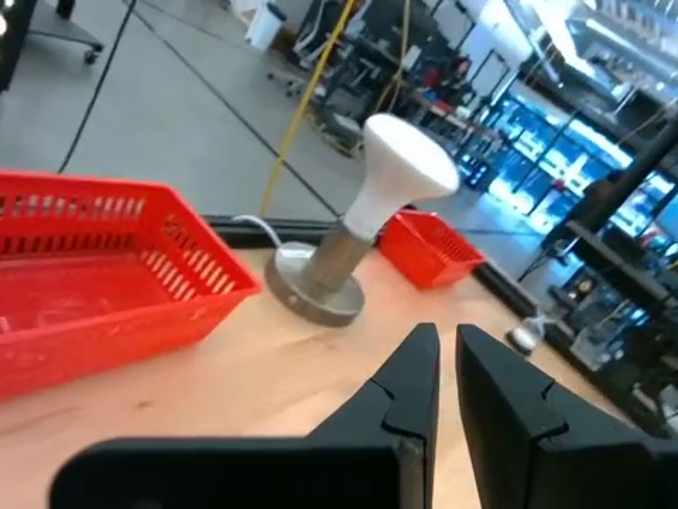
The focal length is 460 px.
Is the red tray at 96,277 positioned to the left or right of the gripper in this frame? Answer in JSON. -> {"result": "left"}
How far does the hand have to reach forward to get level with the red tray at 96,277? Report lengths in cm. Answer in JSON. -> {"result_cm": 16.9}
